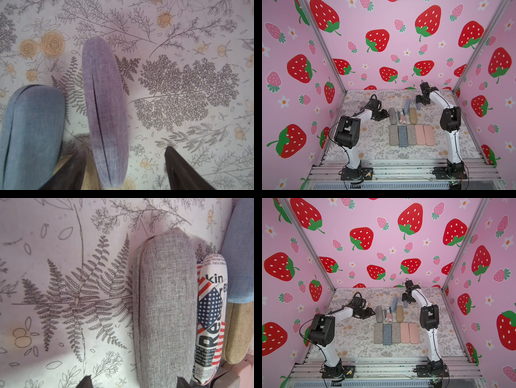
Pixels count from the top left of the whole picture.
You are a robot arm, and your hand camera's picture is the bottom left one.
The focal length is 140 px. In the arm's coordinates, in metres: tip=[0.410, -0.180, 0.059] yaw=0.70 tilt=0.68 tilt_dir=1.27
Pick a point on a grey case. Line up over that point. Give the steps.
Grey case: pixel (165, 314)
Spot straight below the gripper: (111, 354)
Offset right in the image ≈ 0.038 m
Offset up in the image ≈ 0.037 m
Image right, in the arm's axes = (cos(yaw), sin(yaw)) = (cos(0.70), sin(0.70)) = (0.765, 0.644)
Image up, in the arm's axes = (-sin(yaw), cos(yaw)) = (-0.644, 0.765)
Move = offset right × image right + offset up × image up = 0.038 × (0.765, 0.644) + 0.037 × (-0.644, 0.765) = (0.005, 0.053) m
New position = tip + move = (0.410, -0.180) + (0.005, 0.053) = (0.415, -0.127) m
Length of the move = √(0.005² + 0.053²) = 0.053 m
Already lined up (within 0.02 m)? 0.053 ≥ 0.02, so no
